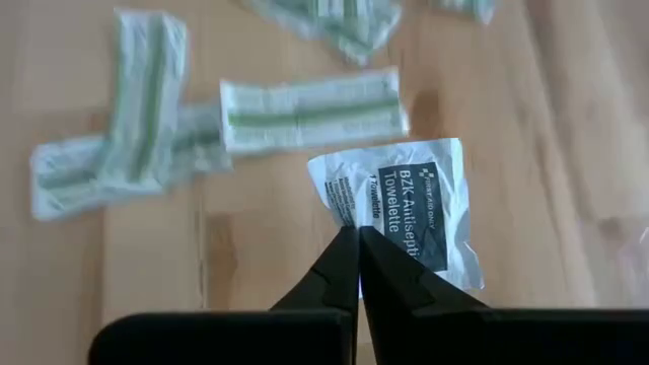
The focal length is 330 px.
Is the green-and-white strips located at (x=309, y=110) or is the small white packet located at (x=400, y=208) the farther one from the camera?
The green-and-white strips.

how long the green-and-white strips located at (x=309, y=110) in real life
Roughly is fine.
About 9 cm.

